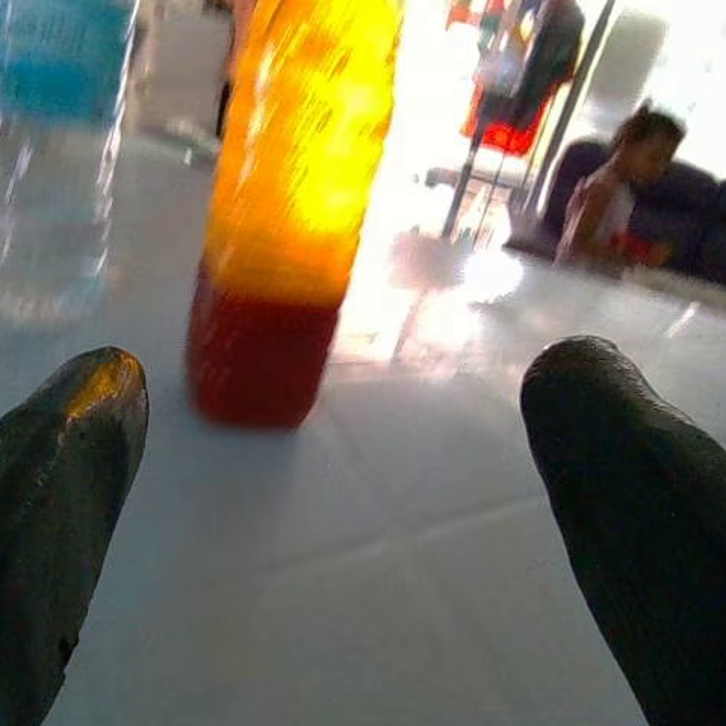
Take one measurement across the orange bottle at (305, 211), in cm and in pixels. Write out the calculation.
Real span ≈ 5.6 cm
Edge pixels: (211, 195), (363, 221)
Apparent span = √((363 - 211)² + (221 - 195)²) = 154 px
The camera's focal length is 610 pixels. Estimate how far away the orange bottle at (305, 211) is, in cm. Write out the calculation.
Depth = focal length × real span / apparent span = 610 × 5.6 / 154 = 22.2 cm
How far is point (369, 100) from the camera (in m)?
0.195
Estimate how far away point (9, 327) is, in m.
0.288
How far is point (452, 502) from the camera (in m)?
0.241
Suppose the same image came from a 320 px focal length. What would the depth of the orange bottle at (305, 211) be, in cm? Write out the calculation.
Depth = focal length × real span / apparent span = 320 × 5.6 / 154 = 11.6 cm
